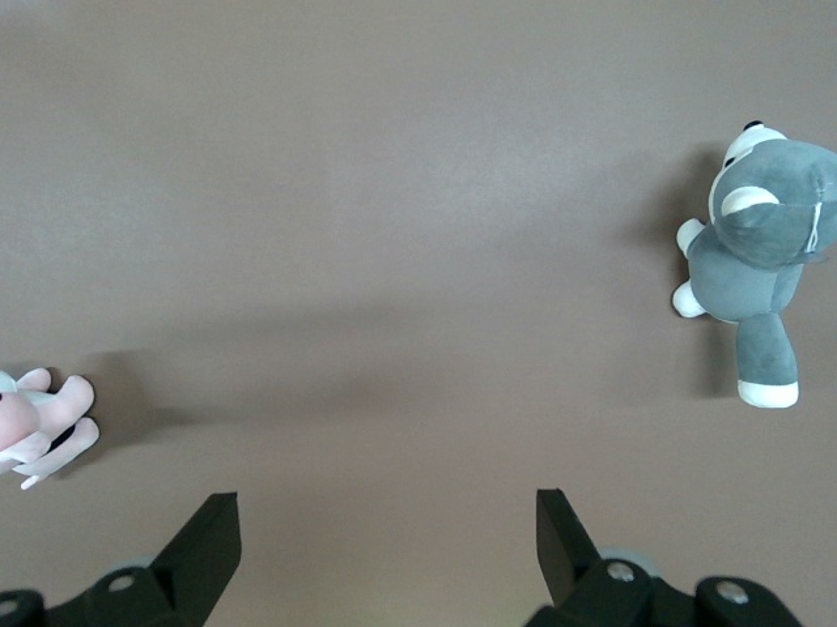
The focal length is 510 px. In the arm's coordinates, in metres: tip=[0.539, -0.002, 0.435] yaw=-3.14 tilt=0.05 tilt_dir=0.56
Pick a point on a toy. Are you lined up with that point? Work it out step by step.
Toy: pixel (772, 225)
Spot straight below the gripper: (424, 313)
Gap right in the image ≈ 0.304 m
Gap up in the image ≈ 0.096 m
Image right, in the arm's axes = (cos(yaw), sin(yaw)) = (cos(-3.14), sin(-3.14)) = (-1.000, -0.002)
Image up, in the arm's axes = (-sin(yaw), cos(yaw)) = (0.002, -1.000)
Move = gap right × image right + gap up × image up = 0.304 × (-1.000, -0.002) + 0.096 × (0.002, -1.000) = (-0.304, -0.097) m
New position = tip + move = (0.539, -0.002) + (-0.304, -0.097) = (0.235, -0.099) m
Distance to move = √((-0.304)² + (-0.097)²) = 0.319 m
Lined up (within 0.02 m)? 0.319 ≥ 0.02, so no
